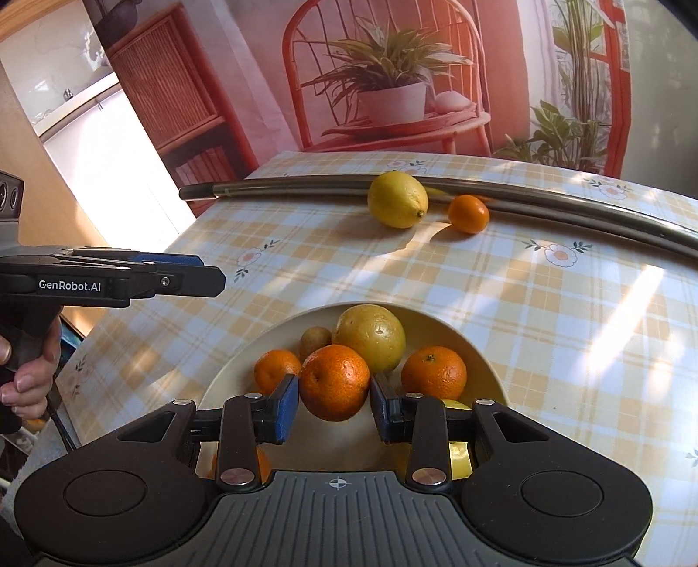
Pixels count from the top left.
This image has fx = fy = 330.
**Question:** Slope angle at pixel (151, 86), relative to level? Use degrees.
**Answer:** 89

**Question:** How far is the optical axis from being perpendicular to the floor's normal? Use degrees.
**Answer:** 42

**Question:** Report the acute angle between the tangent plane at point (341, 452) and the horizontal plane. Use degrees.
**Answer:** 2

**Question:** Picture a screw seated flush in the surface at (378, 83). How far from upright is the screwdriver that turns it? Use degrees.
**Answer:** 89

